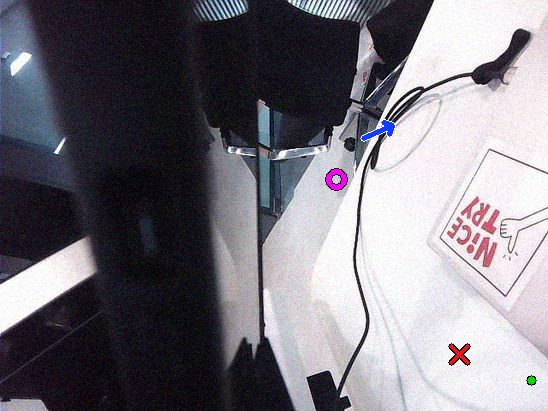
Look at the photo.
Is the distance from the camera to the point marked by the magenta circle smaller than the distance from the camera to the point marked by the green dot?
no
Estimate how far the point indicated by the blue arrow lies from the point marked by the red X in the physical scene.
approximately 269 mm
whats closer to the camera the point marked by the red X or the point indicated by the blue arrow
the point marked by the red X
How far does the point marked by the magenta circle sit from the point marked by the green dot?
approximately 1795 mm
